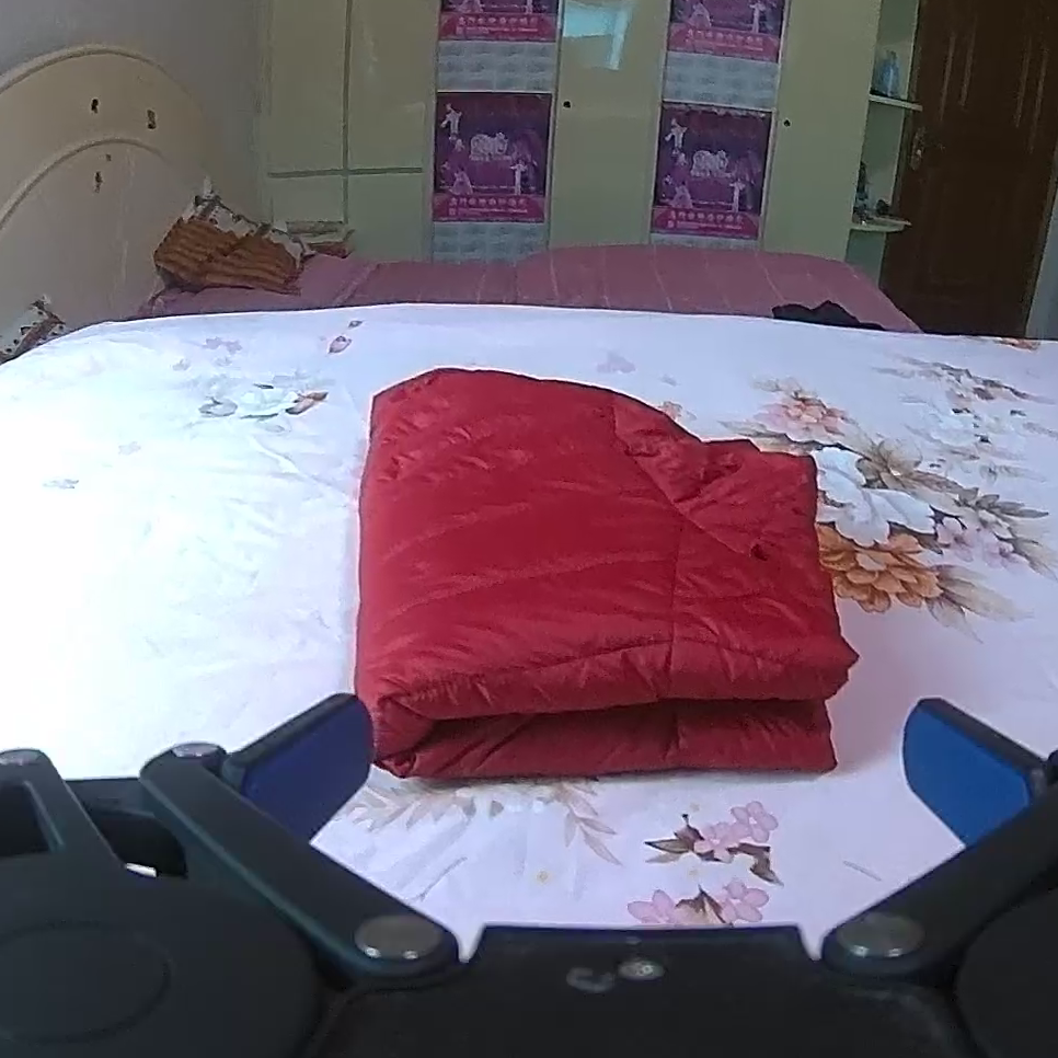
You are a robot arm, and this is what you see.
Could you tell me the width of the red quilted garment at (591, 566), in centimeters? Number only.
23.5
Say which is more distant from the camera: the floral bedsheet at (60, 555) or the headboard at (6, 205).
headboard
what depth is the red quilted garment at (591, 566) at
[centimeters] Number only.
37.0
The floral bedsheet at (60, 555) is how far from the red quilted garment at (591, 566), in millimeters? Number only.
353
